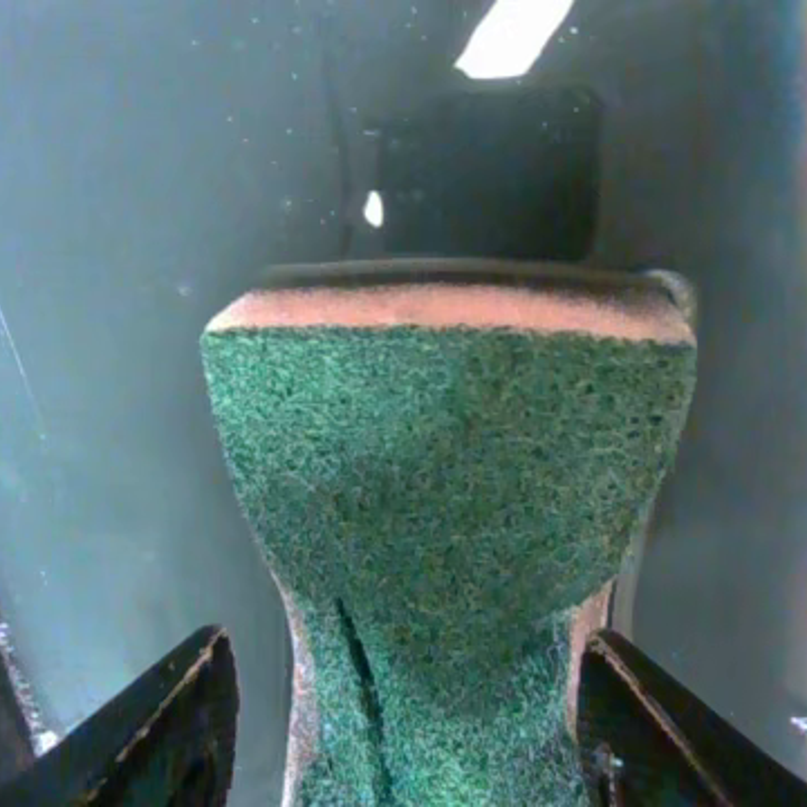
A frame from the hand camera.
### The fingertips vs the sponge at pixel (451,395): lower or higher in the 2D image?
lower

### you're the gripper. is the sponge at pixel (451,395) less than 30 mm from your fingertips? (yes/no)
no

